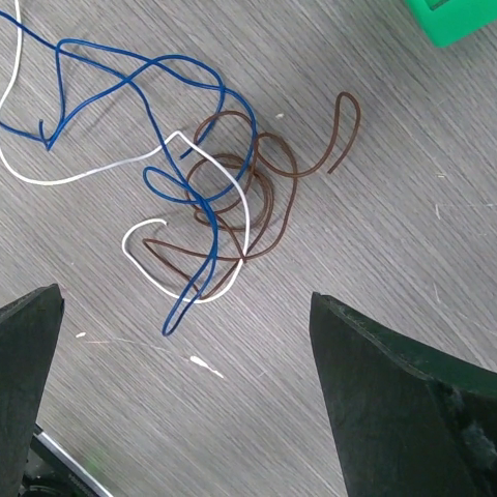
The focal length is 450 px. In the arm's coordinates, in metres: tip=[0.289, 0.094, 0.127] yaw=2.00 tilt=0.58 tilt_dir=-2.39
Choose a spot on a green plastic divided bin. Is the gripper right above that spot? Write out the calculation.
Green plastic divided bin: at (446, 25)
Where the gripper would land: (228, 213)
Error right in the picture ≈ 0.088 m
Error up in the picture ≈ 0.092 m
Picture right, in the arm's axes = (cos(yaw), sin(yaw)) = (cos(2.00), sin(2.00)) = (-0.416, 0.909)
Picture up, in the arm's axes = (-sin(yaw), cos(yaw)) = (-0.909, -0.416)
Move = error right * picture right + error up * picture up = 0.088 * (-0.416, 0.909) + 0.092 * (-0.909, -0.416) = (-0.120, 0.042) m
Goal = tip + move = (0.289, 0.094) + (-0.120, 0.042) = (0.169, 0.136) m
Length of the move = sqrt((-0.120)^2 + 0.042^2) = 0.127 m
Lined up (within 0.02 m)? 0.127 >= 0.02, so no
